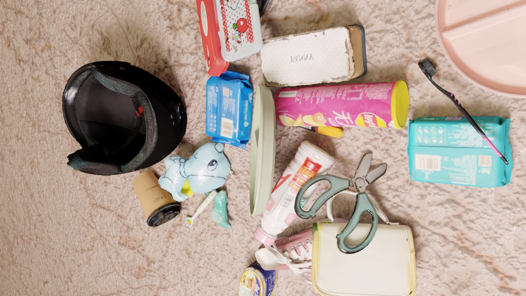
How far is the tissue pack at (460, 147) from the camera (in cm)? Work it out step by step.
Edges: (407, 151), (512, 151)
Actual size across the view ~ 14.8 cm
Size in pixels = 512 - 407 = 105 px
Focal length ~ 380 px
Distance from the camera = focal length * actual size / size in pixels = 380 * 14.8 / 105 = 53.6 cm
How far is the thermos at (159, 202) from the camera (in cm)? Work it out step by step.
Edges: (145, 170), (166, 222)
Actual size across the view ~ 14.2 cm
Size in pixels = sqrt((166 - 145)**2 + (222 - 170)**2) = 56 px
Distance from the camera = focal length * actual size / size in pixels = 380 * 14.2 / 56 = 96.4 cm
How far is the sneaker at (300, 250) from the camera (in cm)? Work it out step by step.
Edges: (344, 219), (309, 283)
Actual size across the view ~ 14.0 cm
Size in pixels = sqrt((344 - 309)**2 + (283 - 219)**2) = 73 px
Distance from the camera = focal length * actual size / size in pixels = 380 * 14.0 / 73 = 72.9 cm
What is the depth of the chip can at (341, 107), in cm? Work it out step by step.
Edges: (274, 104), (408, 104)
Actual size across the view ~ 21.8 cm
Size in pixels = 408 - 274 = 134 px
Distance from the camera = focal length * actual size / size in pixels = 380 * 21.8 / 134 = 61.8 cm
